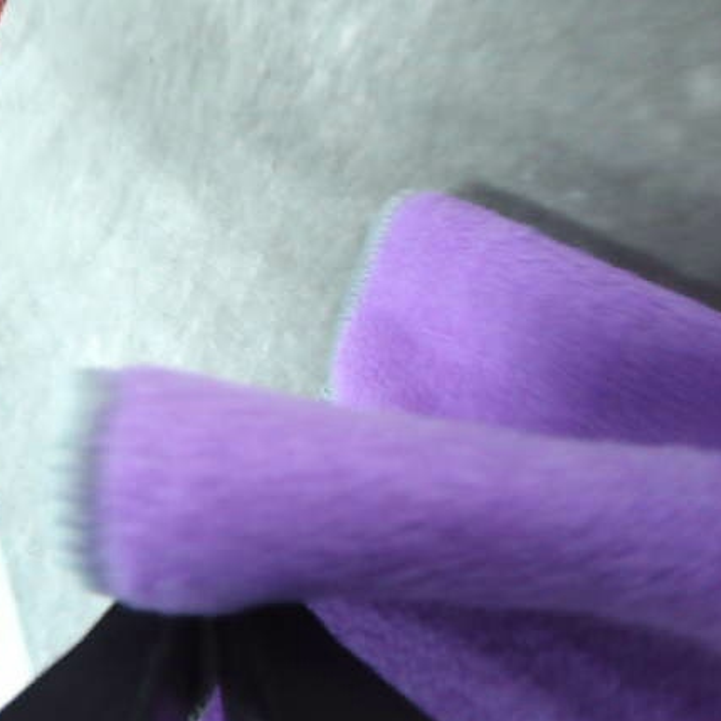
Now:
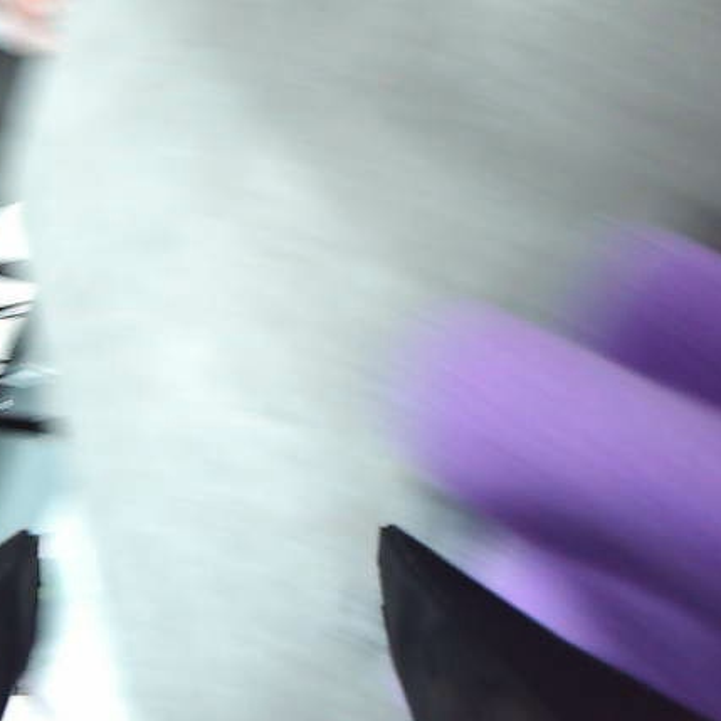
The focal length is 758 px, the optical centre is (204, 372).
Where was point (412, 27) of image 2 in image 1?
[249, 59]
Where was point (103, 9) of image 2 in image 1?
[9, 71]
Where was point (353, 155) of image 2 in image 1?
[211, 165]
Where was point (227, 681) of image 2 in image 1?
hidden
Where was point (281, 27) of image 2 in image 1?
[154, 70]
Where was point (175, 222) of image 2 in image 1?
[75, 244]
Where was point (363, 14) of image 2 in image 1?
[214, 53]
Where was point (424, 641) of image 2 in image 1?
on the gripper
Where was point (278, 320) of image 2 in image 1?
[159, 308]
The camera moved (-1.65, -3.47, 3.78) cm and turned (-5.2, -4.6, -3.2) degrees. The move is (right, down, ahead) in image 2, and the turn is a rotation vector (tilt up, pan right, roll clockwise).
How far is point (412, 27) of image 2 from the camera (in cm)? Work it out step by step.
Match in image 1: (249, 59)
Lens distortion: small
Corrected for the turn = (249, 59) rotated by (5.2, 4.6, 3.2) degrees = (334, -23)
Shift in x = 334 − 412 = -78 px
Pixels from centre = 334 − 204 = 130 px
Depth = (focal length × move right − pixels from centre × move ahead) ÷ shift = (758 × (-1.65) − 130 × 3.78) ÷ (-78) = (-1250.7 − 491.4) ÷ (-78) = -1742.1 ÷ (-78) = 22.3 cm
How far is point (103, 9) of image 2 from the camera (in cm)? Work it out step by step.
Match in image 1: (9, 71)
Lens distortion: small
Corrected for the turn = (9, 71) rotated by (5.2, 4.6, 3.2) degrees = (85, -15)
Shift in y = -15 − 9 = -24 px
Pixels from centre = -15 − 372 = -387 px
Depth = (focal length × move down − pixels from centre × move ahead) ÷ shift = (758 × (-3.47) − (-387) × 3.78) ÷ (-24) = (-2630.26 − (-1462.86)) ÷ (-24) = -1167.4 ÷ (-24) = 48.6 cm
